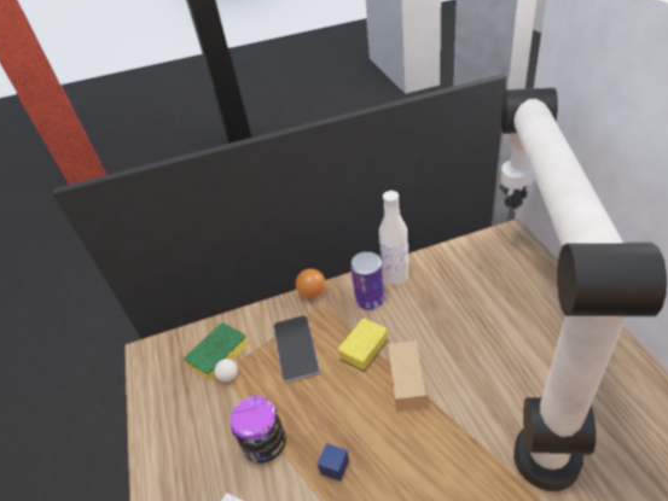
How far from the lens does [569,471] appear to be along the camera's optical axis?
0.794 m

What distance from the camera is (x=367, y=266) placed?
42.23 inches

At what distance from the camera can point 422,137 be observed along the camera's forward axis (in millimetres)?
1238

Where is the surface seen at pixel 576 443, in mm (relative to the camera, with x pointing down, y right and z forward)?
(280, 353, 728)

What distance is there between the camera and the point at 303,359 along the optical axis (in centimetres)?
105.9

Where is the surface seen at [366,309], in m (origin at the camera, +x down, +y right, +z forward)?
(0.130, 0.073, 1.138)

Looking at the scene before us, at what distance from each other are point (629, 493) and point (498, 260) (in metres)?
0.559

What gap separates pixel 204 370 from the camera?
1.046 metres

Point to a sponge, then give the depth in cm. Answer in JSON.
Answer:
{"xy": [362, 344], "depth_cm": 102.9}

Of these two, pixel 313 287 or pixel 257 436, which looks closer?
pixel 257 436

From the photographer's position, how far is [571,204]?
0.634 m

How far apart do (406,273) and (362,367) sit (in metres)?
0.269

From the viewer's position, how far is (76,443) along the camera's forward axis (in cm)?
199.5

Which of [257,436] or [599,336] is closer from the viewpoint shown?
[599,336]

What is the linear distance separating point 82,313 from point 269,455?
6.348ft

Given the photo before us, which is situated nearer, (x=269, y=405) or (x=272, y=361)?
(x=269, y=405)

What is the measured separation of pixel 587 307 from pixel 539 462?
1.317 ft

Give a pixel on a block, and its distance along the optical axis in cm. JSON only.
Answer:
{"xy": [334, 461], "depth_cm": 85.7}

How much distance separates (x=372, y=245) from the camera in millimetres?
1409

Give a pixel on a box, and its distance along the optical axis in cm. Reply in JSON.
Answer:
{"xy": [407, 377], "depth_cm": 95.0}

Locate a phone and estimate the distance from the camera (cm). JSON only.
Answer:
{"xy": [296, 349], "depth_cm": 107.9}
